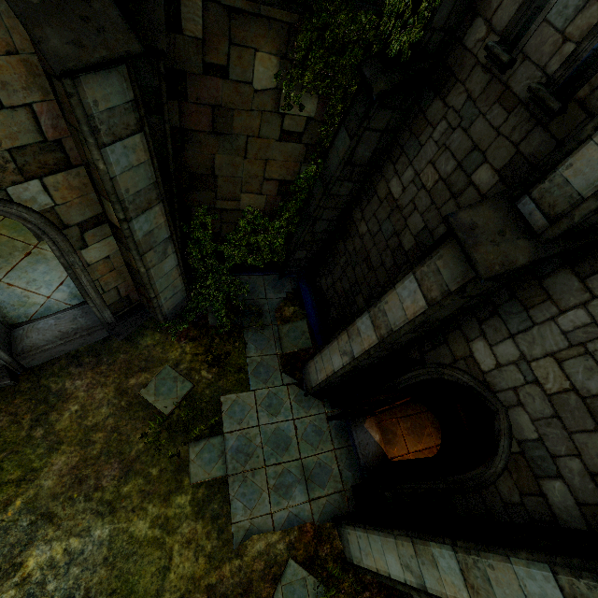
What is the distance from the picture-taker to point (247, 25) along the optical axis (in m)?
4.41

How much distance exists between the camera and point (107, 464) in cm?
579

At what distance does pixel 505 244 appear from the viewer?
9.99 feet

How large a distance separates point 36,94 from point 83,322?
4645mm

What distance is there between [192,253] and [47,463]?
16.9ft

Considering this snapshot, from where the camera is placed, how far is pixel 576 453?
3072mm

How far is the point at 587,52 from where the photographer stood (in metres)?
2.91

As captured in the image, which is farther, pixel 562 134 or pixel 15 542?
pixel 15 542

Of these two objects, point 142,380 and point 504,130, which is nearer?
point 504,130

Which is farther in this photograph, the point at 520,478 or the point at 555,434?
the point at 520,478

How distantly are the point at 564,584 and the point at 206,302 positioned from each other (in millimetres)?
7293

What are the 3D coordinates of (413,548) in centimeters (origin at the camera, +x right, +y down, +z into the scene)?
(158, 344, 413)

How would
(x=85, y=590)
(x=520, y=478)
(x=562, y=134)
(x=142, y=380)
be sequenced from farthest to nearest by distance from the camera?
(x=142, y=380) > (x=85, y=590) > (x=520, y=478) > (x=562, y=134)

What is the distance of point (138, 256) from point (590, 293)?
6.17m

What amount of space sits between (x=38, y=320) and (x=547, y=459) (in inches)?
354

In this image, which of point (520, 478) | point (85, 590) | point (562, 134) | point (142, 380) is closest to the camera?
point (562, 134)

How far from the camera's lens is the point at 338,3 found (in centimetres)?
429

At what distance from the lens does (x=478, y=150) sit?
396 cm

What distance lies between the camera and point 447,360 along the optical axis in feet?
14.7

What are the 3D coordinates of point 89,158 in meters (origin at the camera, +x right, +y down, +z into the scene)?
(-2.81, -1.89, 4.01)

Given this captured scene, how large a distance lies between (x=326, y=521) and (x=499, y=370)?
15.4 ft

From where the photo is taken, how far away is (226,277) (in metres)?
8.09

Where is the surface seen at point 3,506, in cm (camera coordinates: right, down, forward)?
(-498, 350, 504)
